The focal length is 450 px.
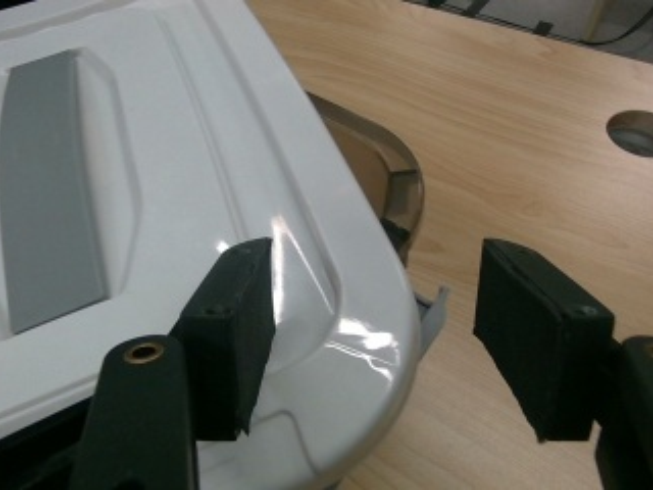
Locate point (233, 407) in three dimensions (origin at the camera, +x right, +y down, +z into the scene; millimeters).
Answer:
(-15, 26, 71)

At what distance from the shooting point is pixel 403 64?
38.1cm

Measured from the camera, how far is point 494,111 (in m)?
0.338

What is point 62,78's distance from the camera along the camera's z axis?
0.192 meters

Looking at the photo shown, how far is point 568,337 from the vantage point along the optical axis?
6.6cm

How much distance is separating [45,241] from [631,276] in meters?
0.290

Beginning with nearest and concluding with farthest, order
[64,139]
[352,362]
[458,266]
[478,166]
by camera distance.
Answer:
[352,362] < [64,139] < [458,266] < [478,166]

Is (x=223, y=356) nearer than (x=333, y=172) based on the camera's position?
Yes

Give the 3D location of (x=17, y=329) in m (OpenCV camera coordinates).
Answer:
(-0.084, 0.023, 0.123)

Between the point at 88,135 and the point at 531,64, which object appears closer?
the point at 88,135

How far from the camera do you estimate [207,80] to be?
0.183 metres

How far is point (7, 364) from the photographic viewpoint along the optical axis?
11.5 cm

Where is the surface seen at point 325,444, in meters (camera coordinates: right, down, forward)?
(0.000, 0.039, 0.087)

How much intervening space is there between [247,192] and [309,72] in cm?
27.4

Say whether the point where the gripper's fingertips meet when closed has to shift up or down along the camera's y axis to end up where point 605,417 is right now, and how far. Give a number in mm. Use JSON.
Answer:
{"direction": "down", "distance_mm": 20}

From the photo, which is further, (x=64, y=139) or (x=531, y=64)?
(x=531, y=64)

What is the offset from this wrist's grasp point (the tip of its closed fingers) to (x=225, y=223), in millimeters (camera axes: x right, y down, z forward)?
(-44, -13, 29)

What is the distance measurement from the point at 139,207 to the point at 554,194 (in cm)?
25.5

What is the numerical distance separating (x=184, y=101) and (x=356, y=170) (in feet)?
0.254

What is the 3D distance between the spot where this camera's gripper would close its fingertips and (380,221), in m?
0.020

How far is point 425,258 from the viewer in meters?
0.273

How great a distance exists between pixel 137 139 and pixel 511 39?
13.68 inches

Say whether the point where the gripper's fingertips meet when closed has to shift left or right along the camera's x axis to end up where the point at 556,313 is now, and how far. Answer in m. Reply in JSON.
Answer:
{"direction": "right", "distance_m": 0.024}

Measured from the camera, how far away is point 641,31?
1.387 m

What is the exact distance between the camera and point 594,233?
270mm

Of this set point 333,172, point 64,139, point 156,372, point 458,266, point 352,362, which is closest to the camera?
point 156,372

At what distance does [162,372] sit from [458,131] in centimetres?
31.2
